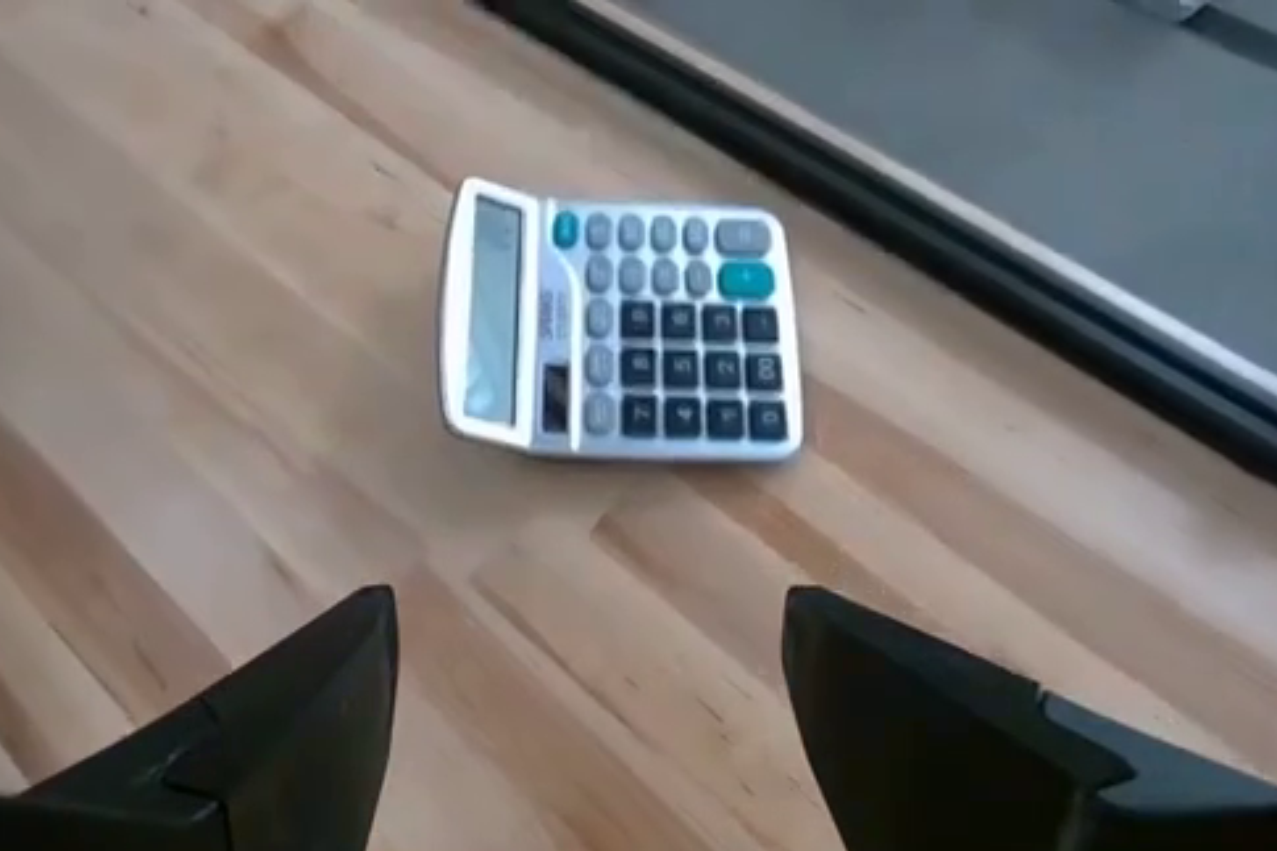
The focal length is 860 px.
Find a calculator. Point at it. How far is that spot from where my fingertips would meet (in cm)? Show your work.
Where the fingertips would meet: at (606, 620), depth ~ 10.9 cm
Calculator: at (620, 320), depth ~ 35.4 cm
Forward = object depth - fingertip depth = 35.4 - 10.9 = 24.5 cm
Right of the fingertips ~ 2.9 cm
Down from the fingertips ~ -8.2 cm
Total distance = sqrt(forward**2 + right**2 + down**2) = sqrt(24.5**2 + 2.9**2 + (-8.2)**2) = 26.0 cm
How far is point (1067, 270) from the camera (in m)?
0.355
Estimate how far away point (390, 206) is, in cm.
41.8
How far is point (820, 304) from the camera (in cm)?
37.3
